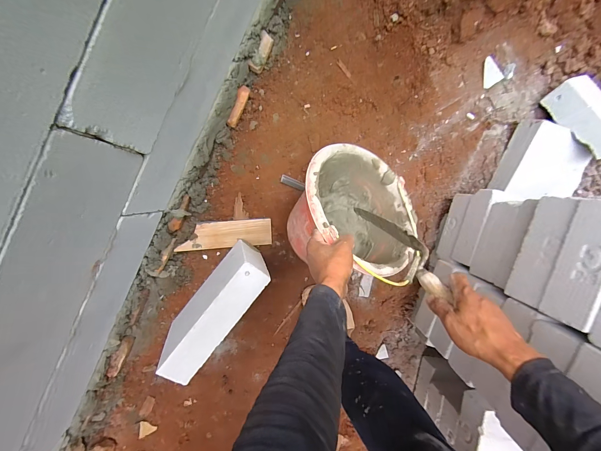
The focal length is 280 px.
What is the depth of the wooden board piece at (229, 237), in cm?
77.6
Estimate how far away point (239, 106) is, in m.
0.703
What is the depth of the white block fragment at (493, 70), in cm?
69.7
